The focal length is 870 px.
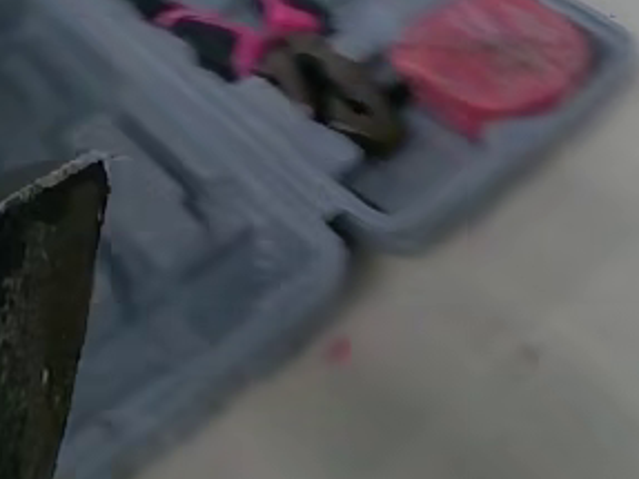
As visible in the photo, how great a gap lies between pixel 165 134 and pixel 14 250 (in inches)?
8.05

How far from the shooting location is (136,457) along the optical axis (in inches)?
8.36

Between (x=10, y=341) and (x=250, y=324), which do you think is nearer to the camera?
(x=10, y=341)

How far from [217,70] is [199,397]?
0.116m

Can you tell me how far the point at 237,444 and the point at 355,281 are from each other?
5.6 centimetres

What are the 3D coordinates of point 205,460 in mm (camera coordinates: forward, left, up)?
(220, 28, -53)

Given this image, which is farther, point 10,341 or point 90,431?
point 90,431

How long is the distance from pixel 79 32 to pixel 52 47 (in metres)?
0.011

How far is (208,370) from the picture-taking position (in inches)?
8.67

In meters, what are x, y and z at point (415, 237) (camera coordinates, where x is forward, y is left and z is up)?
(0.243, -0.027, 0.001)

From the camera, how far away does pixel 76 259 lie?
9.1cm

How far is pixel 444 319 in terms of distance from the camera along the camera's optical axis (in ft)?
0.800

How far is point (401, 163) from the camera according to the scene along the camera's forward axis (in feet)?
0.864

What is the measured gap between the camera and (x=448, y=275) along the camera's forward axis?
25.2 cm

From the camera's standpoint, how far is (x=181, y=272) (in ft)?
0.800

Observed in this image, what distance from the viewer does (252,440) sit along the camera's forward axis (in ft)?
0.734

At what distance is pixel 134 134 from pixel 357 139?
0.238 ft

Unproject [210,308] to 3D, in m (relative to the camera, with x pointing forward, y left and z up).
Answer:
(0.237, 0.029, -0.018)

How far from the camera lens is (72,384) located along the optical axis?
0.089m

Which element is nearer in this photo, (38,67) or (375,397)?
(375,397)

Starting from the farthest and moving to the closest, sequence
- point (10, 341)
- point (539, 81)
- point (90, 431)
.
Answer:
1. point (539, 81)
2. point (90, 431)
3. point (10, 341)

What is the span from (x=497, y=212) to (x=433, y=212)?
30 millimetres

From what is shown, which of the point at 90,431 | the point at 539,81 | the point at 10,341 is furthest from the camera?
the point at 539,81
